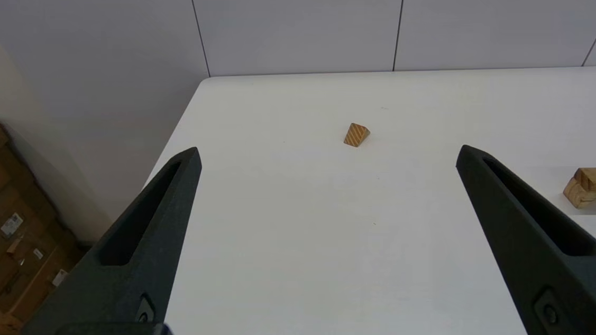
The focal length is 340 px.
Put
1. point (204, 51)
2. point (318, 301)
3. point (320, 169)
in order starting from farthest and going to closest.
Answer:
point (204, 51) > point (320, 169) > point (318, 301)

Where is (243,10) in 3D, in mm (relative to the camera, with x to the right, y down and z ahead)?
(-105, -304, 665)

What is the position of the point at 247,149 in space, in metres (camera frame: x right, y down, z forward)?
(-0.079, -0.029, 0.540)

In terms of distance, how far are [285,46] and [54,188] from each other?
892mm

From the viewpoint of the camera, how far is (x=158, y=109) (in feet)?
2.67

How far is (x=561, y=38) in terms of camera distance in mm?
676

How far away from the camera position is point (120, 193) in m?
1.00

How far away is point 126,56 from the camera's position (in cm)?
73.2

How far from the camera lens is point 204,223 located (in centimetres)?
42.6

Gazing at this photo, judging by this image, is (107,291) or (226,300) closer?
(107,291)

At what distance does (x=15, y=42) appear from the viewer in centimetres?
71.6

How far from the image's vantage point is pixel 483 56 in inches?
27.84

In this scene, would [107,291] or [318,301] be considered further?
[318,301]

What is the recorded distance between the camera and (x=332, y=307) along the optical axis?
0.33 meters

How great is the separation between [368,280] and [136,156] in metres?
0.76

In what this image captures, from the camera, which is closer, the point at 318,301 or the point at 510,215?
the point at 510,215

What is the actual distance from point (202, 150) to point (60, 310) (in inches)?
19.43

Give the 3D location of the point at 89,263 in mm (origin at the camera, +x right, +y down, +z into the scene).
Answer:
(-45, 21, 74)

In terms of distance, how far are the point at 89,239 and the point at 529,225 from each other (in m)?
1.47

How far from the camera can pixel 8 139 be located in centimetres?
96.5

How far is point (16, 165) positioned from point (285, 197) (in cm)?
95.5

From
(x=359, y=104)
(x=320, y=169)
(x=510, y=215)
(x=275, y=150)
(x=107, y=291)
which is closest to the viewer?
(x=107, y=291)

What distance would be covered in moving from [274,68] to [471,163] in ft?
2.20
